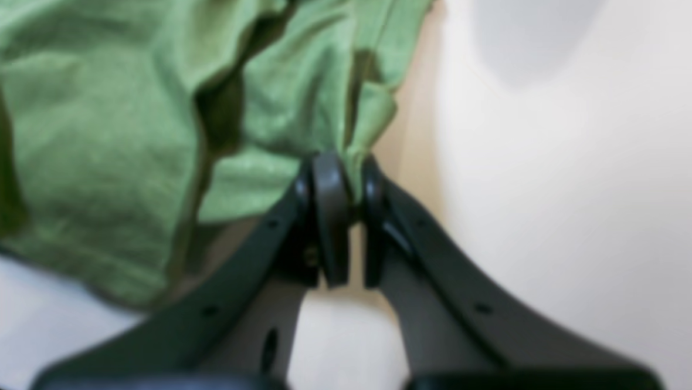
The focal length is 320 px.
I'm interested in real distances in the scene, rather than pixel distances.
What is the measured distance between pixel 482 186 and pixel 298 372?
144mm

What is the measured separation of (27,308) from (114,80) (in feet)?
0.374

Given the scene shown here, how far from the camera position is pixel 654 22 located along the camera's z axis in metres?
0.218

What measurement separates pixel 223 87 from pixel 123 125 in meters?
0.047

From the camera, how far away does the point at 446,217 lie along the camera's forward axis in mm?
184

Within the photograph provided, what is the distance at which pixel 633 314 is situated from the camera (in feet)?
0.652

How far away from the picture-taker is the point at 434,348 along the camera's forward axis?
66mm

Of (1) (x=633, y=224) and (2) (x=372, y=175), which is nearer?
(2) (x=372, y=175)

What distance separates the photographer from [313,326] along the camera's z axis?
0.167 meters

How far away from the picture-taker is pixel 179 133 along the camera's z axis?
0.485 ft

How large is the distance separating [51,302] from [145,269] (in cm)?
5.3

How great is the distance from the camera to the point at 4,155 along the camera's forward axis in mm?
132

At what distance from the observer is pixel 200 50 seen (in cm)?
15.0

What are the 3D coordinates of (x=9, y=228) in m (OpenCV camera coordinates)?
(-0.140, 0.014, 0.133)

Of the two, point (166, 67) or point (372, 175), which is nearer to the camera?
point (372, 175)

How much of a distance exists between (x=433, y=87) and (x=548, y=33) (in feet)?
0.292

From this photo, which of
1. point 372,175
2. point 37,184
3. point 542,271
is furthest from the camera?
point 542,271

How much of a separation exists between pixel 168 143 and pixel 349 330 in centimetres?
12.8

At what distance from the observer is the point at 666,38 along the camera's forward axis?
219mm

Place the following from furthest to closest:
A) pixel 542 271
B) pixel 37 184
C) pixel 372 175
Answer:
pixel 542 271 > pixel 37 184 > pixel 372 175

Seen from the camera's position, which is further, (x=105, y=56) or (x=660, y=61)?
(x=660, y=61)

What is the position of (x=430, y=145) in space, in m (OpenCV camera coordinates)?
(0.049, -0.028, 0.185)

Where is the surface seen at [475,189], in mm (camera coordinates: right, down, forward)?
(76, -3, 188)
